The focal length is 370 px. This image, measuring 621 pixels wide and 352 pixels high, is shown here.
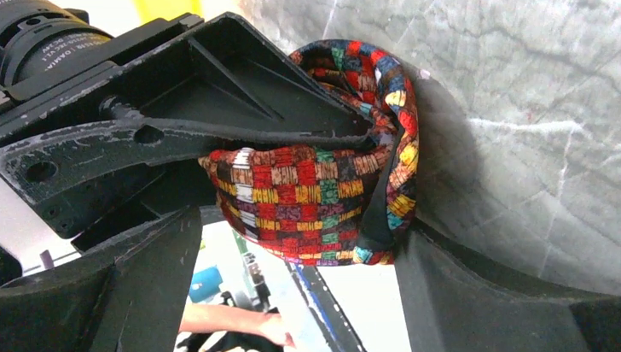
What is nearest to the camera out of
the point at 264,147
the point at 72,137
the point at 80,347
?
the point at 80,347

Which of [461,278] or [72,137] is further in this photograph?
[72,137]

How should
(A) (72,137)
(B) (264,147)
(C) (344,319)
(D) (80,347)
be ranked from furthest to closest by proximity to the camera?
1. (C) (344,319)
2. (B) (264,147)
3. (A) (72,137)
4. (D) (80,347)

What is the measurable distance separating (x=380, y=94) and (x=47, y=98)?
109 millimetres

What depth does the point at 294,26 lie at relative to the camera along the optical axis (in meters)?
0.186

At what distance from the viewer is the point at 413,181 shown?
0.114 m

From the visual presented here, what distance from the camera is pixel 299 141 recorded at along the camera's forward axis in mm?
128

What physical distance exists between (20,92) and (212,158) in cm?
6.6

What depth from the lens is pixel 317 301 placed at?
385 millimetres

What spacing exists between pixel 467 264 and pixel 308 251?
6.2 centimetres

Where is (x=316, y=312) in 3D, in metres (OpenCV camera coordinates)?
(0.006, 0.149, 0.408)

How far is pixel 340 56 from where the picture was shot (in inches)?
5.59

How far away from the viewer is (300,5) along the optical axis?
0.172 metres

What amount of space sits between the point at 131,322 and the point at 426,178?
0.102 metres

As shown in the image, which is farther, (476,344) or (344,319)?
(344,319)

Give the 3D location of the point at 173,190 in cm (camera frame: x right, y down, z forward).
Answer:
(-6.2, 0.6, 16.7)

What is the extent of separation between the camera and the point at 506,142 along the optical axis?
0.095 meters

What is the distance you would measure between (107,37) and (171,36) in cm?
4.0

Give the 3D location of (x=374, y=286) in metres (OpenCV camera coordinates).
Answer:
(0.039, 0.067, 0.226)

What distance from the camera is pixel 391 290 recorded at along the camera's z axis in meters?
0.202

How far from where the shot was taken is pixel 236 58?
0.517 ft

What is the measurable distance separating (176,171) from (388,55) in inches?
4.32

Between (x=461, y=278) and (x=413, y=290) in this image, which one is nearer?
(x=461, y=278)
